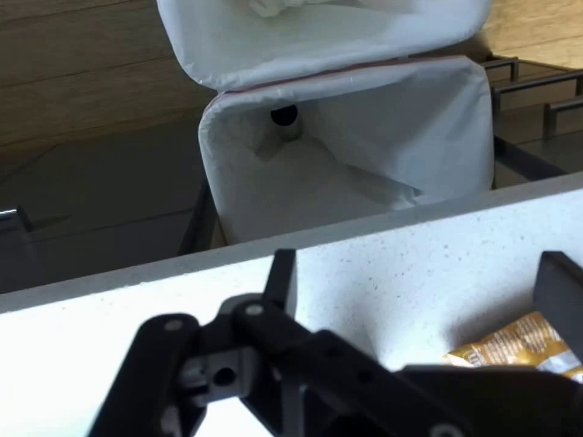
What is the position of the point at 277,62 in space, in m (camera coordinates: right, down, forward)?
(-0.015, -0.182, 0.523)

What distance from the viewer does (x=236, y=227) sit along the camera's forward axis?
603mm

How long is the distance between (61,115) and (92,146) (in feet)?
0.845

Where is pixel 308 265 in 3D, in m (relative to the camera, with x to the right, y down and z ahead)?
(0.015, 0.041, 0.392)

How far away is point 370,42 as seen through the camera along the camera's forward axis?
0.524m

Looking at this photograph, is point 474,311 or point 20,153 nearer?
point 474,311

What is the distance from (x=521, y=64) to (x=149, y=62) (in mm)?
904

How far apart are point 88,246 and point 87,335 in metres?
0.146

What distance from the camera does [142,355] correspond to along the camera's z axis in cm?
10.0

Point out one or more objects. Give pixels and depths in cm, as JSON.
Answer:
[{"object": "outer bin", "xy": [328, 42], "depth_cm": 53.2}, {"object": "orange snack packet", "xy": [517, 339], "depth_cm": 41.0}, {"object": "inner bin", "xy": [413, 121], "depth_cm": 60.3}]

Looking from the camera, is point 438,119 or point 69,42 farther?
point 69,42

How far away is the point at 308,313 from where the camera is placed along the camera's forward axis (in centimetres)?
41.5

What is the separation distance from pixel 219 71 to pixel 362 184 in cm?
34.2

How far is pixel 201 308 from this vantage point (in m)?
0.402

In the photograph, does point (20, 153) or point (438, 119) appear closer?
point (438, 119)

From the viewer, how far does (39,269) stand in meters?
0.489

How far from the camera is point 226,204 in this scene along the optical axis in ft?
1.932

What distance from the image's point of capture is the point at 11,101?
46.14 inches
